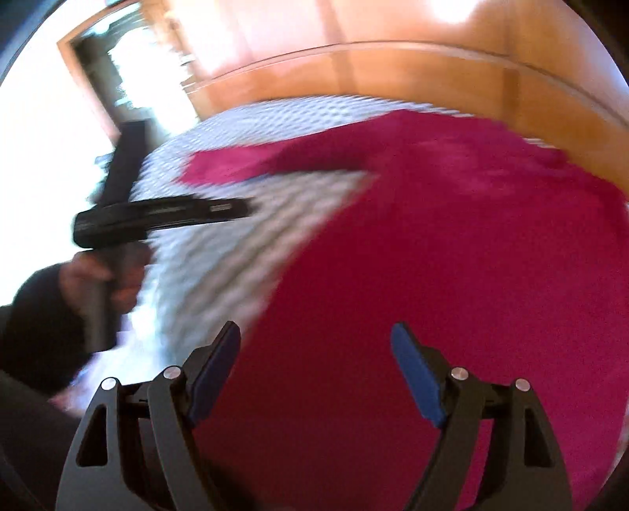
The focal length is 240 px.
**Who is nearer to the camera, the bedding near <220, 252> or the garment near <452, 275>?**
The garment

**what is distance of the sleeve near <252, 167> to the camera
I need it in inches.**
15.5 in

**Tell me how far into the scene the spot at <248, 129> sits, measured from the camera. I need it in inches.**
22.4 in

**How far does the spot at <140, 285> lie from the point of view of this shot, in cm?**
17.9 cm

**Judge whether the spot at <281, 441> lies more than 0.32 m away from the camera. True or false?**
False

